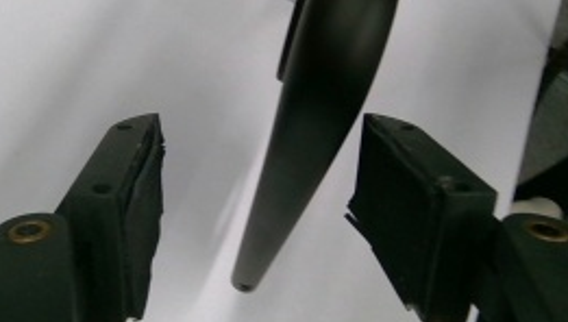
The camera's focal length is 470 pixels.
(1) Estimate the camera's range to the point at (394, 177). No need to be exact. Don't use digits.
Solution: nine centimetres
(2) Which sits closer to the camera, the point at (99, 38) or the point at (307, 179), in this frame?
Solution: the point at (307, 179)
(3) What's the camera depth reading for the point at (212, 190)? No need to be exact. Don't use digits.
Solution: twenty-five centimetres
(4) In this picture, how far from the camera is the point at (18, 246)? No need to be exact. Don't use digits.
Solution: seven centimetres
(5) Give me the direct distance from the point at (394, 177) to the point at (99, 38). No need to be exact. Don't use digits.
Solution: twenty-one centimetres
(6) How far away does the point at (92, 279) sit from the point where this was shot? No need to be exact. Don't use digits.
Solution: eight centimetres
